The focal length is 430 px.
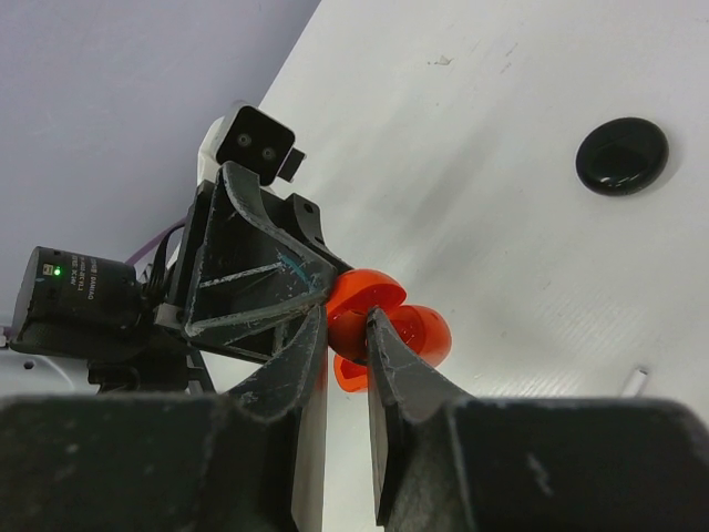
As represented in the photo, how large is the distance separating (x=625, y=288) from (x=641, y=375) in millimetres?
50

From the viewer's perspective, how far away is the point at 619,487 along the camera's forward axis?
0.030 meters

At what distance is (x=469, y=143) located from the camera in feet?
1.163

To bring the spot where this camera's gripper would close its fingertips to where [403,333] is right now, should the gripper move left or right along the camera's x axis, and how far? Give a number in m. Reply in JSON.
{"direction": "right", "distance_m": 0.020}

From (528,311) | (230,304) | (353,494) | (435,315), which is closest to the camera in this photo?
(435,315)

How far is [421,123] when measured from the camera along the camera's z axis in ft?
1.296

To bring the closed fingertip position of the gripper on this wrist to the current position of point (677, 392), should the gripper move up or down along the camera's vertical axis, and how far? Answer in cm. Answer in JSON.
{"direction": "down", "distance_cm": 5.0}

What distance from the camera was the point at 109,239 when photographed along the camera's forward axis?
26.12 inches

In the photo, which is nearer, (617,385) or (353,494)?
(617,385)

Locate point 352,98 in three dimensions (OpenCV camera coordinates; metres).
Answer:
(-0.002, -0.185, 0.471)

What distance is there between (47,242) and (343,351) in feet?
2.118

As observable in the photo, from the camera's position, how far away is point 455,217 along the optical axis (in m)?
0.346

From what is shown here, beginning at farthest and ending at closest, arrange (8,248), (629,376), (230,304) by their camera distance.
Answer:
(8,248), (629,376), (230,304)

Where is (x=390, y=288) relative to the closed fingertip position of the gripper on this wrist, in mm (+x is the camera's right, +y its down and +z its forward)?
(15, -9, 8)

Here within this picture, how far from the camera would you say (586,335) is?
10.32 inches

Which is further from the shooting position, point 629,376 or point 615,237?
point 615,237

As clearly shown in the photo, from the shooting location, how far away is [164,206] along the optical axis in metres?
0.677

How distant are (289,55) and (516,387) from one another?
0.513m

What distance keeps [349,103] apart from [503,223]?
0.242 metres

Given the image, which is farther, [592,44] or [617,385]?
[592,44]

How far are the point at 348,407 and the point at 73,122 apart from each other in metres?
0.501

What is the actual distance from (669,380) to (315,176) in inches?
14.43

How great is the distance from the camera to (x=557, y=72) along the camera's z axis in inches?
12.48

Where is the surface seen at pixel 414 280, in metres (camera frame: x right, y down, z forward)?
(0.050, 0.011, 0.357)

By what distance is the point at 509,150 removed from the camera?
1.078ft

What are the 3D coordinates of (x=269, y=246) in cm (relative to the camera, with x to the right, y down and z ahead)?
(-3.9, -0.9, 19.7)

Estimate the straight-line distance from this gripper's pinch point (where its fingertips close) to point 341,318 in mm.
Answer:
6
